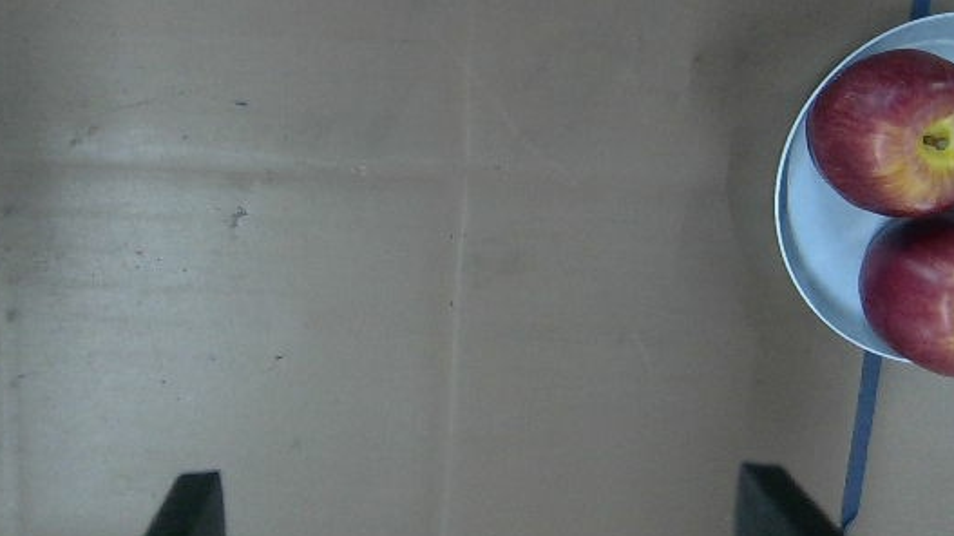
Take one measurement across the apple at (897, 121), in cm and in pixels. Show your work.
True size ≈ 7.7 cm
Edges: (897, 49), (897, 214)
Apparent size = 214 − 49 = 165 px
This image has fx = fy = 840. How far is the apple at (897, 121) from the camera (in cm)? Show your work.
Distance = focal length × true size / apparent size = 840 × 7.7 / 165 = 39.2 cm
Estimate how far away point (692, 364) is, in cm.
46.6
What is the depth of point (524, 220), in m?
0.45
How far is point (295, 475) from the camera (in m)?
0.48
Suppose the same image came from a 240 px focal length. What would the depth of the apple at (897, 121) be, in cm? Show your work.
Distance = focal length × true size / apparent size = 240 × 7.7 / 165 = 11.2 cm
